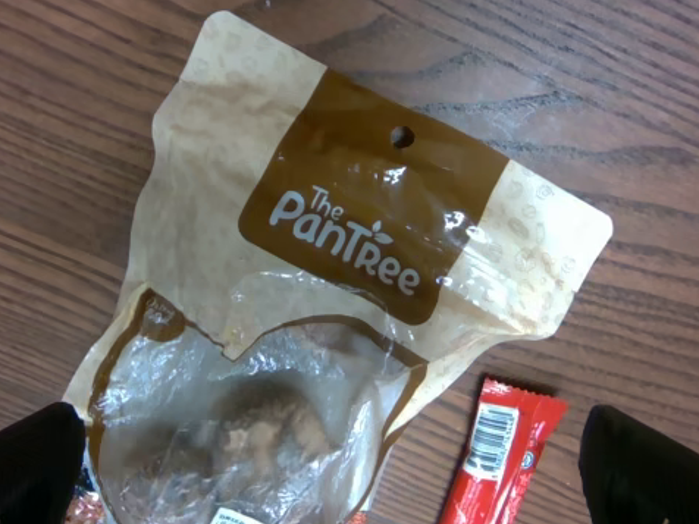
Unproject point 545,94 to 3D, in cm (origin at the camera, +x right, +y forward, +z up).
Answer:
(6.7, 16.6, 5.7)

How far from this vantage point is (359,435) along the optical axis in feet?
0.612

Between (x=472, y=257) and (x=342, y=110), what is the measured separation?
6.5 cm

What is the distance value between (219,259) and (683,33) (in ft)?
0.558

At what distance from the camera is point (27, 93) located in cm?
16.5

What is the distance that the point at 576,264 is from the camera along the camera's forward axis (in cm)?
16.6

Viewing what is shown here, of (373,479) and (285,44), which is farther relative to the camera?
(373,479)

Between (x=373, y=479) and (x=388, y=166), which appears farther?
(x=373, y=479)

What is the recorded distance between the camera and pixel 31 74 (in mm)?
164

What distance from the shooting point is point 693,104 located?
0.167 m

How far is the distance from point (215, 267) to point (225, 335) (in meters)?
0.028

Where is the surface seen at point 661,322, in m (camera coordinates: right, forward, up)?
(0.121, 0.190, -0.023)

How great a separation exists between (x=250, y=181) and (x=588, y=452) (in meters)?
0.117

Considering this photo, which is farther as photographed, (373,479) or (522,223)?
(373,479)

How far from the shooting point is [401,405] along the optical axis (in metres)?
0.196

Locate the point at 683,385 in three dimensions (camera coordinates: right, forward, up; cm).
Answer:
(13.5, 19.8, -5.0)

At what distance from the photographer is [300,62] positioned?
0.528 feet

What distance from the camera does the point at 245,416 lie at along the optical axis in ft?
0.586

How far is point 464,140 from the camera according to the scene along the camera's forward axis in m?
0.161

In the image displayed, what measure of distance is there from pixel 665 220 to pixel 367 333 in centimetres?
11.7

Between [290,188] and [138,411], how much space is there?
0.360 ft
